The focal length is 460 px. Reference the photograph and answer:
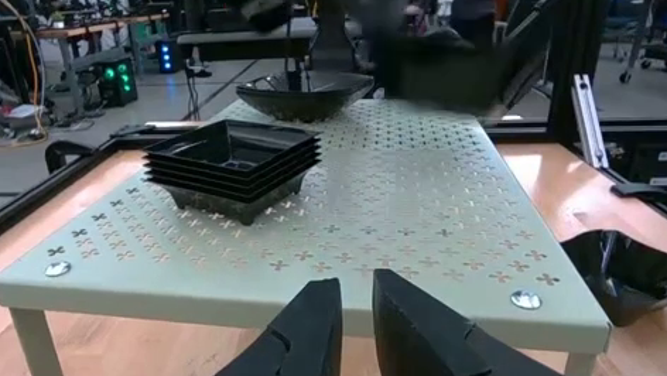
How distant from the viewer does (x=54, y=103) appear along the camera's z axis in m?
3.604

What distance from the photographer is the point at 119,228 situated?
210 millimetres

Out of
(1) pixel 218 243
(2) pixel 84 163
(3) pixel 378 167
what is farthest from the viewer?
(2) pixel 84 163

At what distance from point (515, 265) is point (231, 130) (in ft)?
0.525

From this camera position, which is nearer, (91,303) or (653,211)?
(91,303)

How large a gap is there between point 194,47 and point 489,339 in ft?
4.131

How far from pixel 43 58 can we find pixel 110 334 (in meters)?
3.984

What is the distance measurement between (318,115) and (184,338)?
21.4cm

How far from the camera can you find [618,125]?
78.9cm

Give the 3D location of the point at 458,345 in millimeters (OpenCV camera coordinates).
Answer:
(18, 23, 68)

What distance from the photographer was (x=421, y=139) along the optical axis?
346 mm

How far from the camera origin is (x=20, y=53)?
348.3cm

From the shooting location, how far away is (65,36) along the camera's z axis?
3.379 metres

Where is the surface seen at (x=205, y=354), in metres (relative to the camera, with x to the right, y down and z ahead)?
(-0.094, 0.121, 0.324)

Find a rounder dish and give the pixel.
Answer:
(305, 92)

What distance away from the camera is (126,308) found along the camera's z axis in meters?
0.167

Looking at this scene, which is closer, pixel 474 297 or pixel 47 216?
pixel 474 297

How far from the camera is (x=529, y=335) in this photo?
0.500ft
